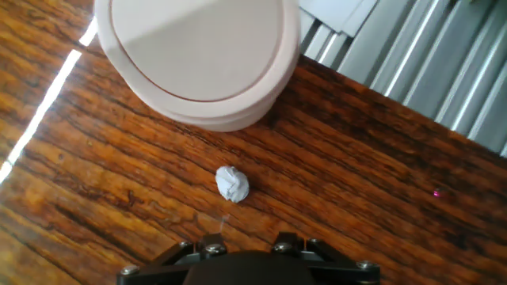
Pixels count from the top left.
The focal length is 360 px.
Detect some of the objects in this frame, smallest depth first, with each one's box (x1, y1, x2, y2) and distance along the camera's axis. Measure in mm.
1. pink round container: [95, 0, 299, 131], 233 mm
2. crumpled white paper ball: [215, 166, 249, 203], 343 mm

